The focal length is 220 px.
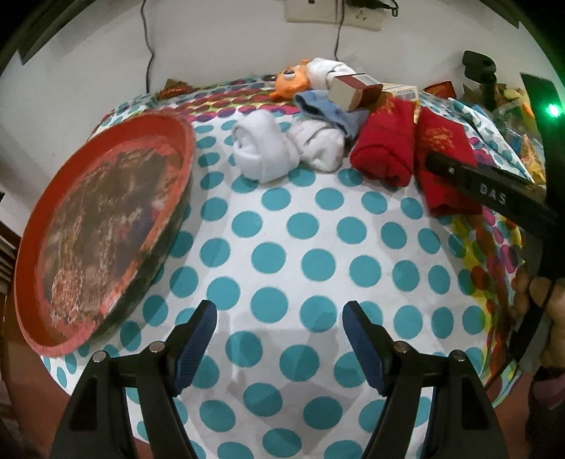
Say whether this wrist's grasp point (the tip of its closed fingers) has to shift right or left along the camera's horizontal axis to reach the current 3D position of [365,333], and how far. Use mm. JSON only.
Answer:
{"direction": "right", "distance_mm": 37}

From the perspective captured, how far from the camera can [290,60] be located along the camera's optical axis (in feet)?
0.944

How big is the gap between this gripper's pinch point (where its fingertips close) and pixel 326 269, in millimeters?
39

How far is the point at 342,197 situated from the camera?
0.567ft

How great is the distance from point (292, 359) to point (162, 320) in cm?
9.5

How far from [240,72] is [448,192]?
386 millimetres

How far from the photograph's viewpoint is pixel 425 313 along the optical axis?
0.124m

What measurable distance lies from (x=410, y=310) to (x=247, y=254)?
12.4 cm

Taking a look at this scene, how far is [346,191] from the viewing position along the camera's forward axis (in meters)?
0.176

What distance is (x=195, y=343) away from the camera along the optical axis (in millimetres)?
80

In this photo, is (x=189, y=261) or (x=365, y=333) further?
(x=189, y=261)

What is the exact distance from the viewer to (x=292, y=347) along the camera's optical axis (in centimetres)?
12.3

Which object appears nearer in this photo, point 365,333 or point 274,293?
point 365,333

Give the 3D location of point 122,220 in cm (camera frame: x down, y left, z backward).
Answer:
(-2.4, 15.8, -17.8)

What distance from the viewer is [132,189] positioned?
0.197 m

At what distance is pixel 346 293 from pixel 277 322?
0.049 metres

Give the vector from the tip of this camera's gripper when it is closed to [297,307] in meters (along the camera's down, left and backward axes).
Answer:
(0.006, -0.012, -0.005)

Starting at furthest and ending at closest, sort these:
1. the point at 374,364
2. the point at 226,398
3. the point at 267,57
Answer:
the point at 267,57, the point at 226,398, the point at 374,364

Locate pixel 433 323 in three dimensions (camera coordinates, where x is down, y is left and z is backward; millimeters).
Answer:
(58, -111, -119)

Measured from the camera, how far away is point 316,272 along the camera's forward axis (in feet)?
0.476

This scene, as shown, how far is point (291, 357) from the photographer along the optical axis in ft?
0.395

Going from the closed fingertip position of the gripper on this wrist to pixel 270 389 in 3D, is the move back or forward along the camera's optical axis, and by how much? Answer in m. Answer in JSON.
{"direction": "back", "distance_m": 0.019}

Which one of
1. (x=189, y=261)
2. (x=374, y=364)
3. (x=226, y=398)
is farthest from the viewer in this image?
(x=189, y=261)

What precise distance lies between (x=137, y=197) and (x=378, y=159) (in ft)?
0.761

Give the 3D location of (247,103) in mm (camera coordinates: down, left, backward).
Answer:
(-199, 45, -260)

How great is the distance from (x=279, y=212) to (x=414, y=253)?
11.2cm

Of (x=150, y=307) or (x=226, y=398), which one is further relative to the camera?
(x=150, y=307)
